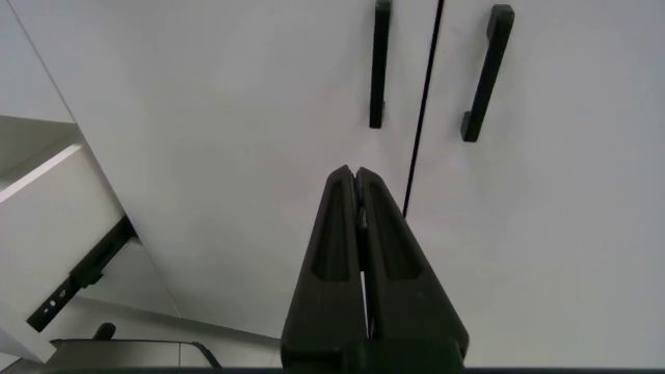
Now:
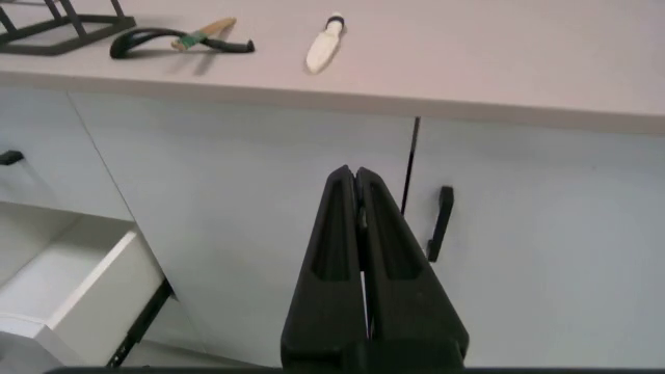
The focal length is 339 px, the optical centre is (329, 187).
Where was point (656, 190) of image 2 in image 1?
out of view
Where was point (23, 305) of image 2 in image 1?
out of view
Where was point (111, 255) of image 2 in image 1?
[45, 166]
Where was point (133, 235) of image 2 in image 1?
[78, 146]
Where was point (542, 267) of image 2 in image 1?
[626, 156]
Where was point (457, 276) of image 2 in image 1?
[501, 180]
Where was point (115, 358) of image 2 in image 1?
[51, 303]
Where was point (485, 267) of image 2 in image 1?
[542, 161]
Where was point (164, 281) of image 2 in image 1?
[123, 217]
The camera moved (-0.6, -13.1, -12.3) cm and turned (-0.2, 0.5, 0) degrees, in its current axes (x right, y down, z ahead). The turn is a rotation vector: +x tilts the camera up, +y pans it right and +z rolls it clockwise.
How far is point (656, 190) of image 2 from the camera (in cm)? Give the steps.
Match in image 1: out of view, so can't triangulate
Estimated depth ≈ 33.1 cm
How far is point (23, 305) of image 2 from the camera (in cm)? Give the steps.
Match in image 1: out of view, so can't triangulate
Estimated depth ≈ 61.7 cm
